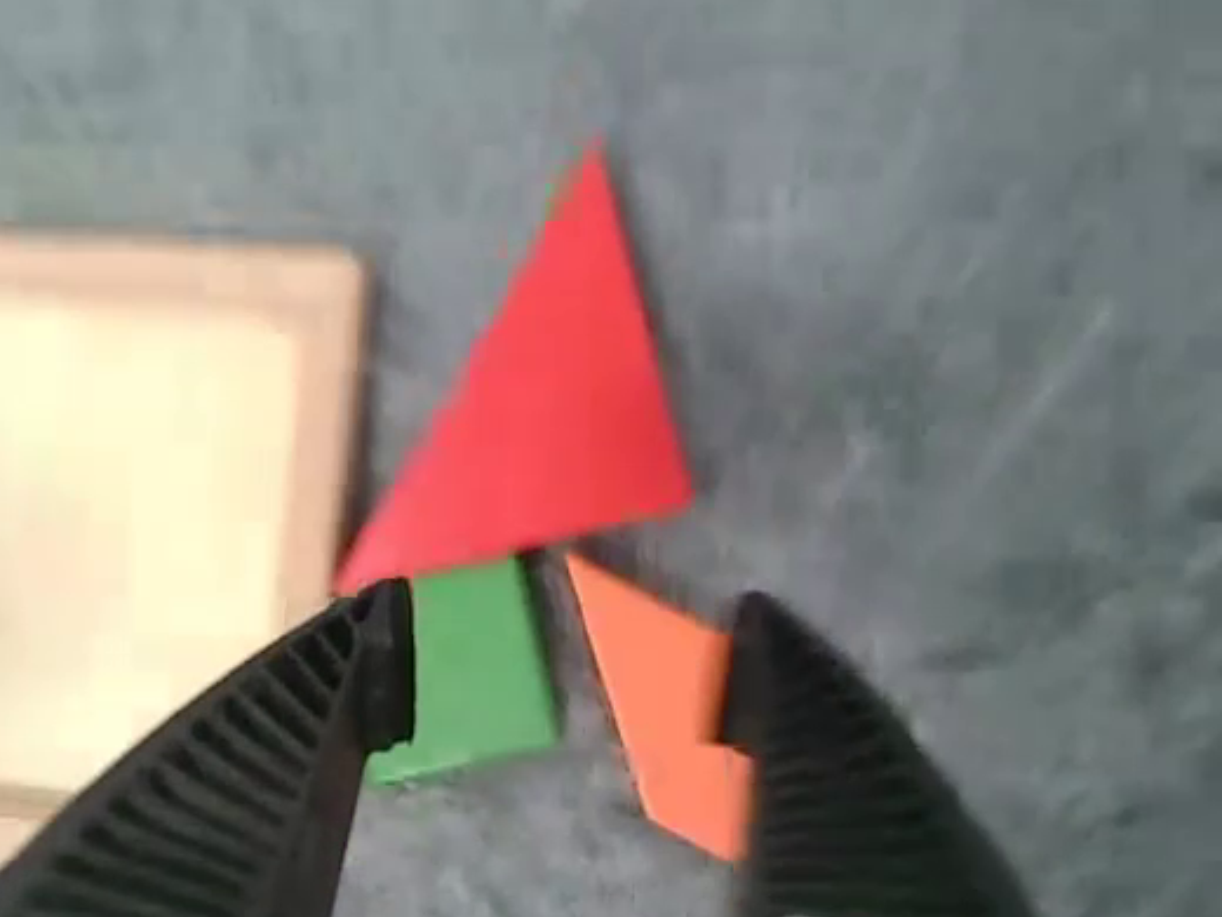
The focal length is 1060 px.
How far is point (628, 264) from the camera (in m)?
0.197
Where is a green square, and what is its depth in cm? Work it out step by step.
Position in the image: (466, 671)
Edges: (432, 576), (469, 765)
Apparent size = sqrt((469 - 432)^2 + (765 - 576)^2) = 193 px
Real size: about 3.4 cm
Depth = focal length * real size / apparent size = 1060 * 3.4 / 193 = 18.7 cm
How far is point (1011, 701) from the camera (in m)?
0.183
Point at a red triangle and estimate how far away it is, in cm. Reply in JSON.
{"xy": [541, 412], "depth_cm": 19.6}
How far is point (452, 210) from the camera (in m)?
0.208
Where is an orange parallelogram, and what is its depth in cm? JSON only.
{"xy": [673, 706], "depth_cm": 18.5}
